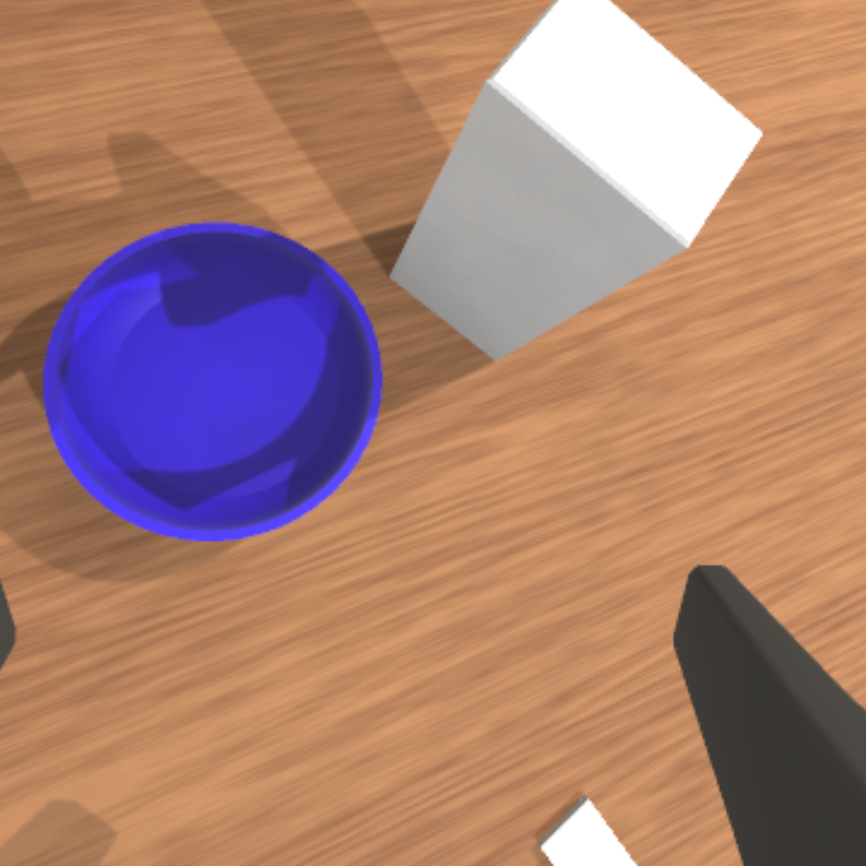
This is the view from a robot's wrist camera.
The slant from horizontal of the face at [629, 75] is 0 degrees.
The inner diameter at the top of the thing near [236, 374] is 8.2 cm.
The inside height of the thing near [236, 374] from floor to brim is 2.1 cm.
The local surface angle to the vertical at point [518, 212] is 0 degrees.
